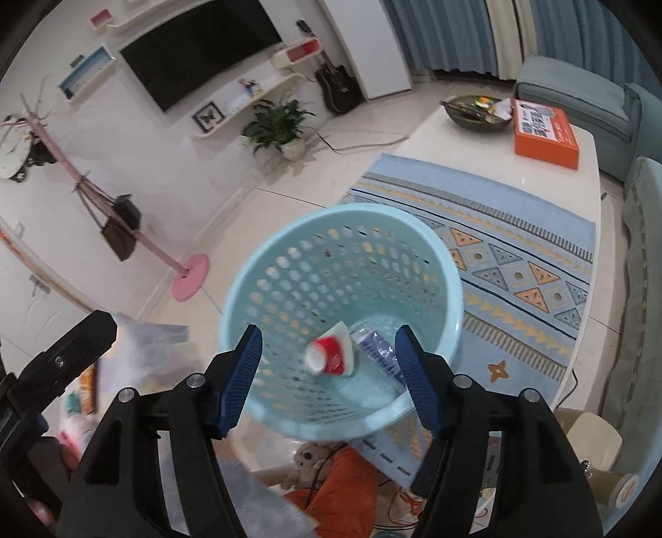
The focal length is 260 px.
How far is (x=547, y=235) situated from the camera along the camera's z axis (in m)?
0.404

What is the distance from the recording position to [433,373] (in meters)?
0.081

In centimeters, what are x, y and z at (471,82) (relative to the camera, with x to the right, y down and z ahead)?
(133.4, -178.3, 164.8)

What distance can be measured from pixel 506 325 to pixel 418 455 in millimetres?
269

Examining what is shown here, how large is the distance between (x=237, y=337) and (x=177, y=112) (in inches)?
65.56

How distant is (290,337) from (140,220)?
1.325 m

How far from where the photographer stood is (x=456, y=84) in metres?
1.692

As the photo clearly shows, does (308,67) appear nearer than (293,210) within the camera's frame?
No

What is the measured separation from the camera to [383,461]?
32.9cm

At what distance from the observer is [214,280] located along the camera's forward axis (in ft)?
4.588

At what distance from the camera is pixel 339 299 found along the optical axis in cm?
43.4

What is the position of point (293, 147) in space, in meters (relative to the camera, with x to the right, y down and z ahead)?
(-0.269, -0.872, 1.667)

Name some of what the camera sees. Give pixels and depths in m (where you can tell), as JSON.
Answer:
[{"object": "dark bowl", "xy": [476, 109], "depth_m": 0.633}, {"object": "white coffee table", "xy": [476, 144], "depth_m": 0.630}, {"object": "orange box", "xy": [546, 132]}, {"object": "blue-and-white carton", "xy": [379, 352], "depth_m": 0.383}, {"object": "crushed red-and-white cup", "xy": [329, 356], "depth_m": 0.382}, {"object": "blue patterned rug", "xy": [517, 256], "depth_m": 0.418}]

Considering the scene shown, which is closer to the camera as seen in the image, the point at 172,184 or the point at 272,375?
the point at 272,375

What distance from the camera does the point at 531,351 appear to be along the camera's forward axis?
321mm

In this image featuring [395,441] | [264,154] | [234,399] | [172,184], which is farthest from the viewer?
[264,154]

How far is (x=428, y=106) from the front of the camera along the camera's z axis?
1.605m

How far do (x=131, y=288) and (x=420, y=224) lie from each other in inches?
74.42
